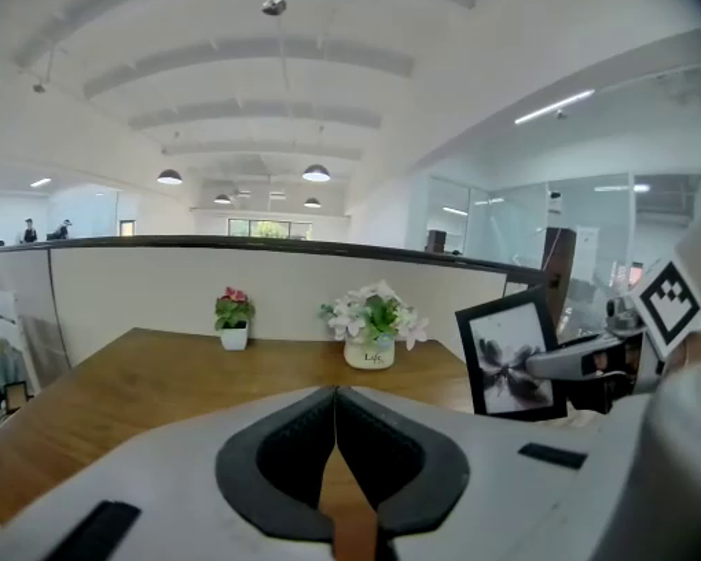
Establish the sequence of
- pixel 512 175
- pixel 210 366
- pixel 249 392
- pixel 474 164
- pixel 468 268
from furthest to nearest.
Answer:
pixel 474 164 → pixel 512 175 → pixel 468 268 → pixel 210 366 → pixel 249 392

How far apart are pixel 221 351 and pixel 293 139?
4733mm

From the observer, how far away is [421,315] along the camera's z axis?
64.0 cm

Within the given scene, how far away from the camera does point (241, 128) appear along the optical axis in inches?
130.40

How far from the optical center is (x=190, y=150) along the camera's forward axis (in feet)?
11.597

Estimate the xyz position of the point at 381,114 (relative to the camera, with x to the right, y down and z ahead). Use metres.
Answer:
(0.591, -2.897, 3.095)

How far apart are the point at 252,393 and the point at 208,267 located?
1.147 feet

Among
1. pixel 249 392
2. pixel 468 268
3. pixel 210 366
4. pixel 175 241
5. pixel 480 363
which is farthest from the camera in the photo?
pixel 468 268

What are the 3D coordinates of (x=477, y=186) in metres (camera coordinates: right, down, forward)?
(2.384, -1.747, 3.417)

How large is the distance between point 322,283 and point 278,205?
5551 mm

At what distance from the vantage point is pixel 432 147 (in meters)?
2.178

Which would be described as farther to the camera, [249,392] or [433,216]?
[433,216]

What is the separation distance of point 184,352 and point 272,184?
5.779 m

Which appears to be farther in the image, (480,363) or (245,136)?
(245,136)

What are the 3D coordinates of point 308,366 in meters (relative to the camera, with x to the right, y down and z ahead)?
(-0.096, 0.201, 0.455)

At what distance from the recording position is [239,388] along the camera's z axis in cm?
34.1

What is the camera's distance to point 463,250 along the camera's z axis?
364.8 cm

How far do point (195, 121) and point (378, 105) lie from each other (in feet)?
11.258

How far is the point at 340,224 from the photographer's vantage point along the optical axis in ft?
18.338

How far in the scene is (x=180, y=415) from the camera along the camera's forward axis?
0.237 meters

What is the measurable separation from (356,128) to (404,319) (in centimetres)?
430.1

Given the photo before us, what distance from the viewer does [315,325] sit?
0.570 meters

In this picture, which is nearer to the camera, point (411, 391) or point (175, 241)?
point (411, 391)
